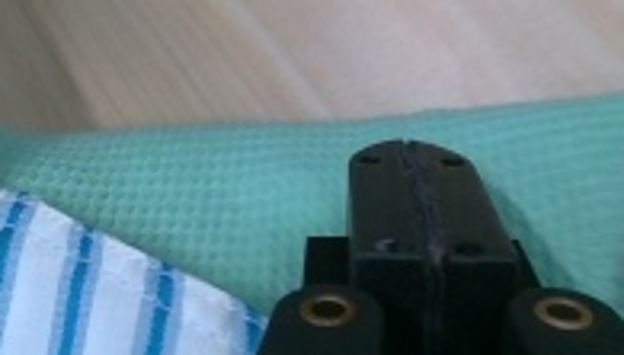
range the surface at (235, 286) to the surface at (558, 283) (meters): 0.04
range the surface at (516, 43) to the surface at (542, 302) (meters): 0.08
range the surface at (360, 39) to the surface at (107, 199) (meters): 0.07
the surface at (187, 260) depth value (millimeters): 99
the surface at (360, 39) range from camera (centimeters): 14
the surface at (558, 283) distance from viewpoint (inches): 4
